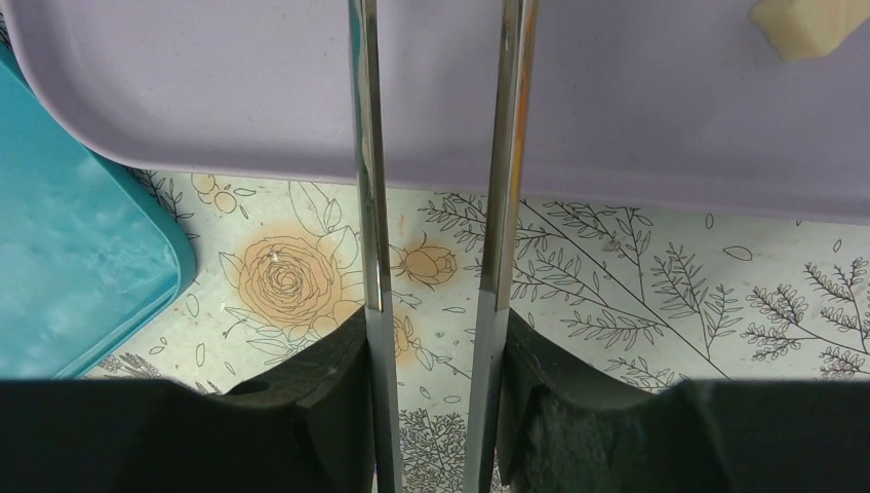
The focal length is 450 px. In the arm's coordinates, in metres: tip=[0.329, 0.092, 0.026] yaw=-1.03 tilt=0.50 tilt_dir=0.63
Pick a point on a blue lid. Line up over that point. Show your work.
Blue lid: pixel (97, 266)
Going straight down, the gripper lands at: (440, 277)
Offset right in the image ~ -0.134 m
Offset up in the image ~ 0.005 m
Image right, in the arm's axes = (cos(yaw), sin(yaw)) = (cos(-1.03), sin(-1.03)) = (0.515, -0.857)
Image up, in the arm's axes = (-sin(yaw), cos(yaw)) = (0.857, 0.515)
Move = offset right * image right + offset up * image up = -0.134 * (0.515, -0.857) + 0.005 * (0.857, 0.515) = (-0.065, 0.117) m
Target = tip + move = (0.329, 0.092) + (-0.065, 0.117) = (0.264, 0.209) m
Length of the move = sqrt((-0.065)**2 + 0.117**2) = 0.134 m
Lined up to begin with (within 0.02 m)? 0.134 >= 0.02, so no
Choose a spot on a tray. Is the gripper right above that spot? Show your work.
Tray: pixel (191, 84)
Going straight down, the gripper lands at: (440, 277)
Offset right in the image ~ -0.080 m
Offset up in the image ~ 0.070 m
Image right, in the arm's axes = (cos(yaw), sin(yaw)) = (cos(-1.03), sin(-1.03)) = (0.515, -0.857)
Image up, in the arm's axes = (-sin(yaw), cos(yaw)) = (0.857, 0.515)
Move = offset right * image right + offset up * image up = -0.080 * (0.515, -0.857) + 0.070 * (0.857, 0.515) = (0.019, 0.105) m
Target = tip + move = (0.329, 0.092) + (0.019, 0.105) = (0.348, 0.197) m
Length of the move = sqrt(0.019**2 + 0.105**2) = 0.107 m
Lined up (within 0.02 m)? 0.107 >= 0.02, so no
